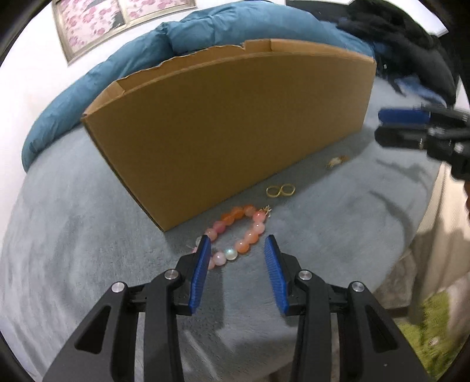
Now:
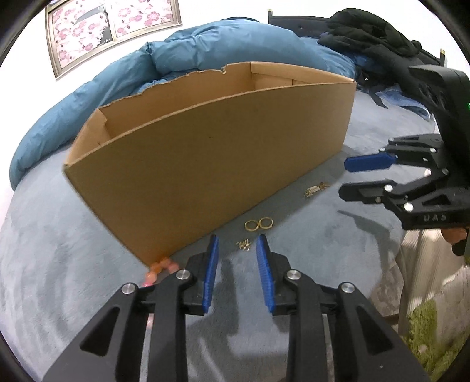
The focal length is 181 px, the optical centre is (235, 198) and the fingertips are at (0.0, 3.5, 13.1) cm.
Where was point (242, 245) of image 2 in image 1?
[263, 211]
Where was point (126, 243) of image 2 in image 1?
[142, 204]
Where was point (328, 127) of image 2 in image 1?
[350, 101]
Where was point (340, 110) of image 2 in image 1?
[360, 87]
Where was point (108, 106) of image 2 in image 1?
[125, 78]
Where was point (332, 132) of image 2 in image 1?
[352, 108]
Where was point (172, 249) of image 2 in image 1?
[190, 213]
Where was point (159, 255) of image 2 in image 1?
[175, 219]
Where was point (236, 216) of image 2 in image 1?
[257, 182]
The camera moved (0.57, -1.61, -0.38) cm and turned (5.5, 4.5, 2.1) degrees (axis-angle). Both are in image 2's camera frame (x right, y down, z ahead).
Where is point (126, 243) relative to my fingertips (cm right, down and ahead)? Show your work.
Match in image 1: (142, 204)
Lens distortion: too large to triangulate
Estimated depth ~ 11.1 cm
Right of the camera ~ -7.9 cm
Down from the camera ~ 3.3 cm
From the fingertips = (right, down, depth) - fingertips = (-7.9, 3.3, 11.1) - (0.0, 3.5, 13.1) = (-7.9, -0.2, -2.0) cm
Would closing now pinch that exact spot? no
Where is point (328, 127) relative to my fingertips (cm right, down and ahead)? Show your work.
Match in image 1: (350, 101)
Lens distortion: too large to triangulate
Estimated depth ~ 17.1 cm
Right of the camera ~ 10.3 cm
Down from the camera ~ -7.8 cm
From the fingertips = (right, down, depth) - fingertips = (10.3, -7.8, 17.1) - (0.0, 3.5, 13.1) = (10.3, -11.3, 4.0) cm
Would closing now pinch that exact spot? no
